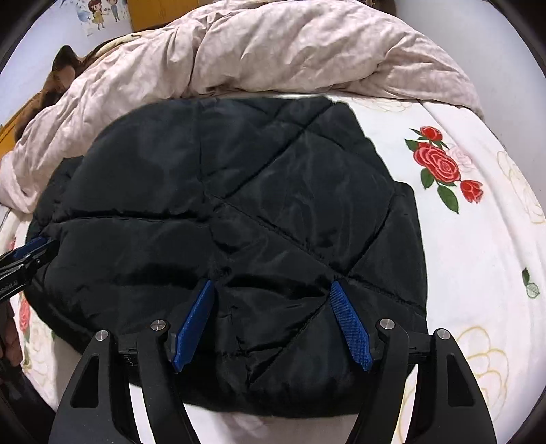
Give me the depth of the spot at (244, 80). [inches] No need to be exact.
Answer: 15 inches
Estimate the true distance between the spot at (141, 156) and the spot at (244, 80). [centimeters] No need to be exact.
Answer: 38 centimeters
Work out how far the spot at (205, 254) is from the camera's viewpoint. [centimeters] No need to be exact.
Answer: 12 centimeters
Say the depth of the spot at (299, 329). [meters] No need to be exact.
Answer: 0.10 meters
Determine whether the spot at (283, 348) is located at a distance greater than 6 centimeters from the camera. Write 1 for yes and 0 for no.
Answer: 1
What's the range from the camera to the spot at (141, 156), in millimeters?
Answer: 130 millimeters
